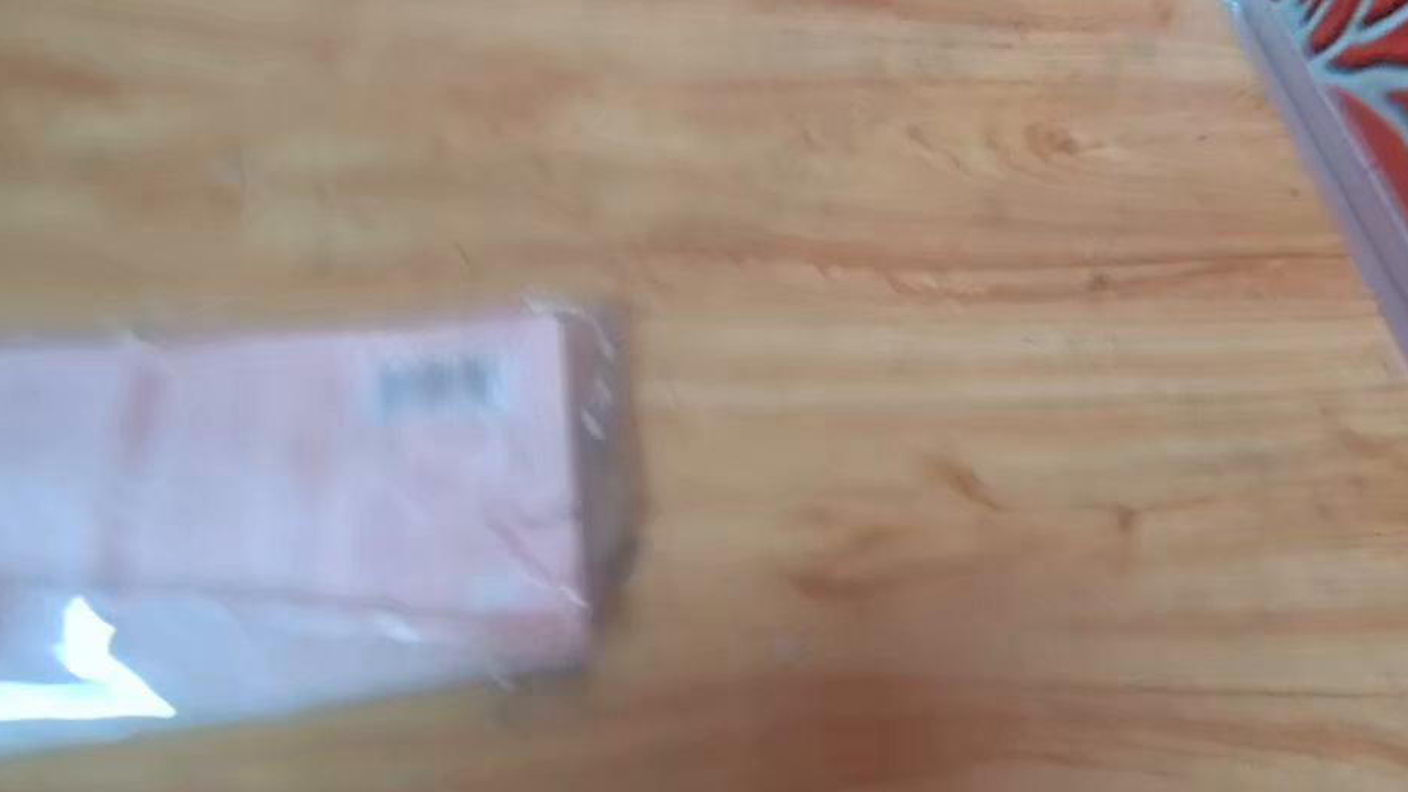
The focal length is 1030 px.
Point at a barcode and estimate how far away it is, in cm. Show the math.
Location: (421, 386)
Edge pixels: (376, 391), (496, 380)
Apparent size = √((496 − 376)² + (391 − 380)²) = 121 px
Physical size ≈ 2.6 cm
Distance from the camera = focal length × physical size ÷ apparent size = 1030 × 2.6 ÷ 121 = 22.1 cm
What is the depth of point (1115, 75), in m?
0.346
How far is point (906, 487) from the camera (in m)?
0.240
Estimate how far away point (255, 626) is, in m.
0.196
